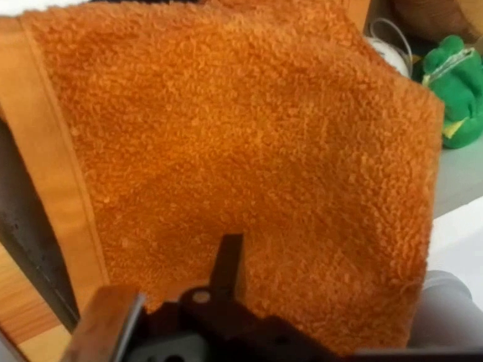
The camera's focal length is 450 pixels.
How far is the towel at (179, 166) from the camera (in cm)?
15.0
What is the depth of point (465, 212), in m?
0.226
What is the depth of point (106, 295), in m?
0.112
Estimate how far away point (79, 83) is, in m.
0.146
